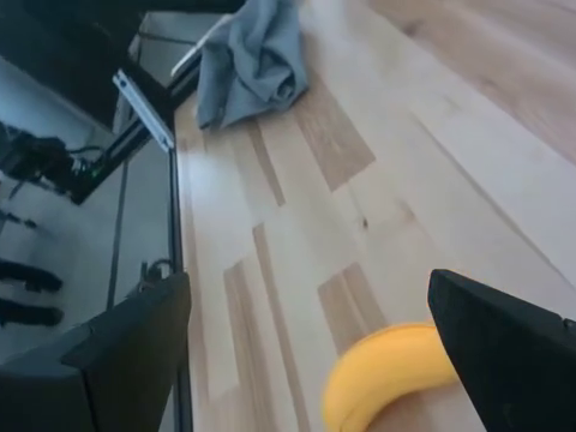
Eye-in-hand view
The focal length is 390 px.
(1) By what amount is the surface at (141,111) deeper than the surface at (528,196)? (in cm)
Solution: Roughly 37.5 centimeters.
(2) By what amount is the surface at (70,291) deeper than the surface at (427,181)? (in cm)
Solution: Roughly 244.5 centimeters.
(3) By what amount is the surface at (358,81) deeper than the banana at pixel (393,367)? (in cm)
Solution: Roughly 18.8 centimeters.
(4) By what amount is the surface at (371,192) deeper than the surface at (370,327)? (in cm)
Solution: Roughly 5.5 centimeters.
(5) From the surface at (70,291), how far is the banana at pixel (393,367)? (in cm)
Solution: Roughly 303.5 centimeters.
